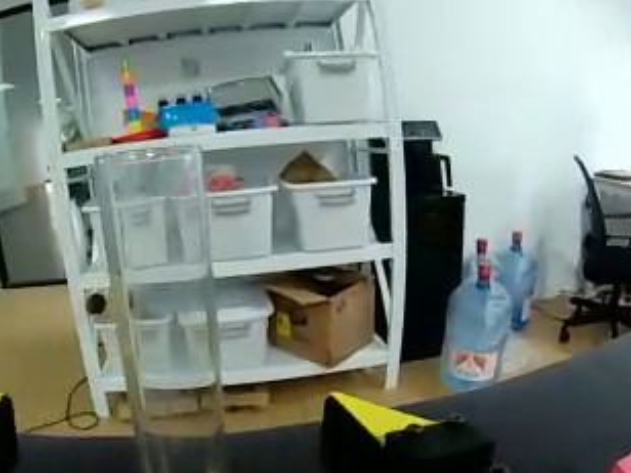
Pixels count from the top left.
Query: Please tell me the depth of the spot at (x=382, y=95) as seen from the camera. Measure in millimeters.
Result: Around 1438 mm.
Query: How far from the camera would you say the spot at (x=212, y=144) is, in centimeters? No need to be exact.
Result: The spot at (x=212, y=144) sits about 131 cm away.
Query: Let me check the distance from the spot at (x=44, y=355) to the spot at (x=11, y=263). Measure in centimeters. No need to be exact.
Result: Roughly 148 cm in a straight line.
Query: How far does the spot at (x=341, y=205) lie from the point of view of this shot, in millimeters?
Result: Close to 1422 mm.
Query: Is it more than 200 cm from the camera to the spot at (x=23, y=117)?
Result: Yes.
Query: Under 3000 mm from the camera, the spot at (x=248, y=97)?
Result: Yes.
